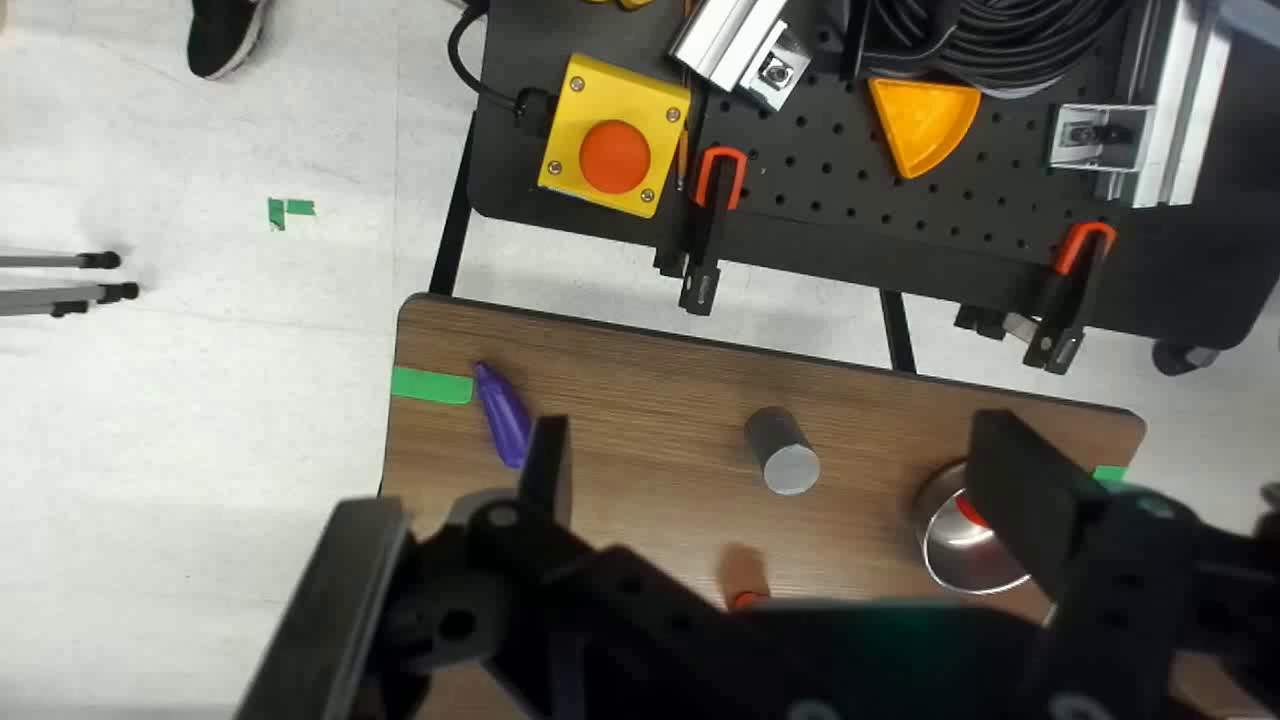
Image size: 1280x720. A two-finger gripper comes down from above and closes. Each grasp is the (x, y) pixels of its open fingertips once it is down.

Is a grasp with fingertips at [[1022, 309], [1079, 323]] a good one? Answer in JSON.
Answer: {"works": true}

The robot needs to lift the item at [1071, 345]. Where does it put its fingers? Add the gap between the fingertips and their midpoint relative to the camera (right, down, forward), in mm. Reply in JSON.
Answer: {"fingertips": [[1002, 328], [1110, 276]], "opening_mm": 84, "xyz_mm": [313, -45, 556]}

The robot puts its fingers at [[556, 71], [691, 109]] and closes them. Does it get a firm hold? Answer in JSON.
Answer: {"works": true}

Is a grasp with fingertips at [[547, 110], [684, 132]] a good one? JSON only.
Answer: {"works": true}

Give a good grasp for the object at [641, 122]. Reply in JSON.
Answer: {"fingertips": [[549, 99], [679, 144]]}

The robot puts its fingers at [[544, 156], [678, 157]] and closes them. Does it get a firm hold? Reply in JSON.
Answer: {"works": true}

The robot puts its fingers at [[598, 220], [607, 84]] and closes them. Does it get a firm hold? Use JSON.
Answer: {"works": true}

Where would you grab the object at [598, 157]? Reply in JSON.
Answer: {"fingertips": [[574, 190], [652, 119]]}

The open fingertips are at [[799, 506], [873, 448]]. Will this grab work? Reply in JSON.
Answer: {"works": false, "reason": "misses"}

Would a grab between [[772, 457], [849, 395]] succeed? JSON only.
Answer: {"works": false, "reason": "finger_hits_object"}

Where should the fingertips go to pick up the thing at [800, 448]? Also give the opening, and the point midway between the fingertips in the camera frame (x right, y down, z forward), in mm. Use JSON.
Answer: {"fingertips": [[745, 464], [821, 434]], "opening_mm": 62, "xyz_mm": [107, 67, 562]}

